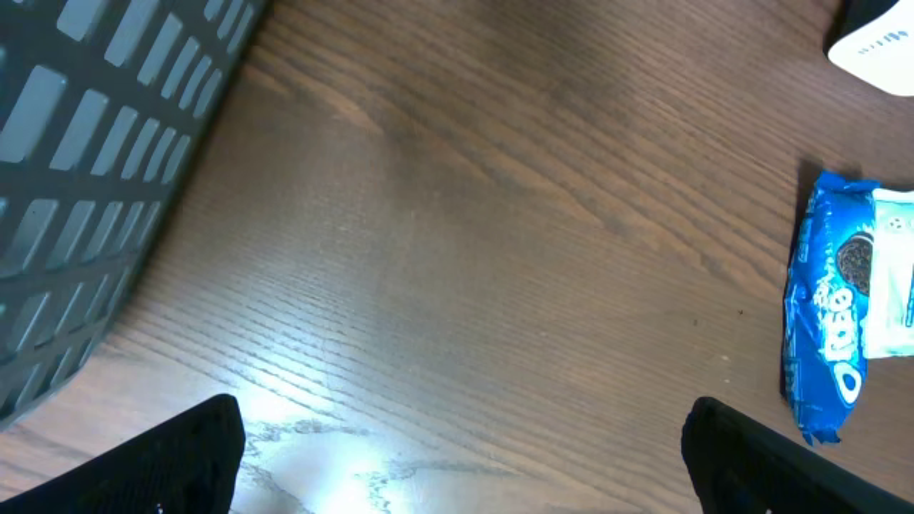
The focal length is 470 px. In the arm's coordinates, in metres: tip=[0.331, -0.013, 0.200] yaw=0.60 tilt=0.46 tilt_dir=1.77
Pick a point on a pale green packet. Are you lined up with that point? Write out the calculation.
Pale green packet: at (890, 323)
Spot straight below the gripper: (396, 300)
Gap right in the picture ≈ 0.364 m
Gap up in the picture ≈ -0.022 m
Picture right, in the arm's axes = (cos(yaw), sin(yaw)) = (cos(0.60), sin(0.60)) = (0.825, 0.565)
Picture up, in the arm's axes = (-sin(yaw), cos(yaw)) = (-0.565, 0.825)
Move = gap right × picture right + gap up × picture up = 0.364 × (0.825, 0.565) + (-0.022) × (-0.565, 0.825) = (0.313, 0.188) m
Goal = tip + move = (0.331, -0.013) + (0.313, 0.188) = (0.644, 0.175) m
Length of the move = √(0.313² + 0.188²) = 0.365 m
Lined up (within 0.02 m)? 0.365 ≥ 0.02, so no
